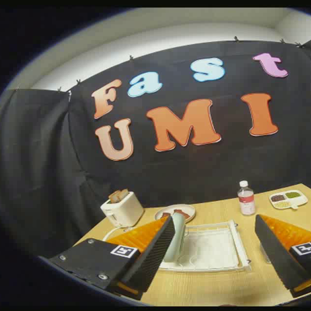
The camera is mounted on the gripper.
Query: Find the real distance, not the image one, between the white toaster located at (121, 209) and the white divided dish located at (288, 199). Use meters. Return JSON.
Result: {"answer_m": 0.729}
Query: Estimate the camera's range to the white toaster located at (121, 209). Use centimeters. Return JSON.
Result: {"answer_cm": 66.4}
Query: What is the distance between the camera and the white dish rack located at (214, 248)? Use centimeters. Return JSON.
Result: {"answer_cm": 38.9}
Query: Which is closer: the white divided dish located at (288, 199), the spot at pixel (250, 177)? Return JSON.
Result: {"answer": "white divided dish located at (288, 199)"}
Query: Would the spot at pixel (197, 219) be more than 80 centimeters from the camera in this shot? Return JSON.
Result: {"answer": false}
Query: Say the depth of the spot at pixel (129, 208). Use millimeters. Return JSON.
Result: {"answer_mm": 723}
